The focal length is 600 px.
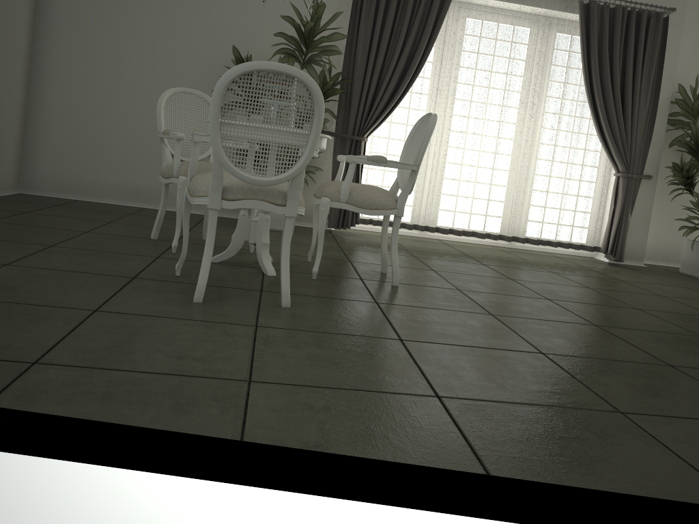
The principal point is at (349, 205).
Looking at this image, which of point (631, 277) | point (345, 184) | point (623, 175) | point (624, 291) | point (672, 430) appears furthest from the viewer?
point (623, 175)

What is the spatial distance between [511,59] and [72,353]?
525cm

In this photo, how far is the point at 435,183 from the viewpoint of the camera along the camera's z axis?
20.1ft

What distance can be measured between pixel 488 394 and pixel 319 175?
13.8 feet

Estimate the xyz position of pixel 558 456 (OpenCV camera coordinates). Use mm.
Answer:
(546, 657, 1572)

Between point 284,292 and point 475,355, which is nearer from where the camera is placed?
point 475,355

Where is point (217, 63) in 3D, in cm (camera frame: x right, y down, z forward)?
(-127, -137, 581)

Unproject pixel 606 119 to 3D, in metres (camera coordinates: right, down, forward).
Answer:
(2.55, -0.85, 5.99)

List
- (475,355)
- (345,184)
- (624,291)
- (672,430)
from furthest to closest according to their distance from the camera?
(624,291), (345,184), (475,355), (672,430)

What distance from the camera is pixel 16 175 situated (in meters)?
5.62

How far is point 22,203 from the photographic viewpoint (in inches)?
197

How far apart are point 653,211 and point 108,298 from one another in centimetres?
617

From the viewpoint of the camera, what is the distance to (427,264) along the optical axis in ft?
15.1

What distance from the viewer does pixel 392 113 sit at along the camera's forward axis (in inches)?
237

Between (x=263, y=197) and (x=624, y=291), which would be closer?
(x=263, y=197)

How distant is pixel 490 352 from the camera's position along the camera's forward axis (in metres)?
2.45

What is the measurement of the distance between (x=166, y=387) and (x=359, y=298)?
1543 mm

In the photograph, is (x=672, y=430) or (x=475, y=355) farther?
(x=475, y=355)

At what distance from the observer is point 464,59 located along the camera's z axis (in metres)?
6.07

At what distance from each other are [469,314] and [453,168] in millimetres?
3149

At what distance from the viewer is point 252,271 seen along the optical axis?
344 cm

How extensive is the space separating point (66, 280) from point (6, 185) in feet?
10.9

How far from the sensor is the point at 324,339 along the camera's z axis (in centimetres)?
233
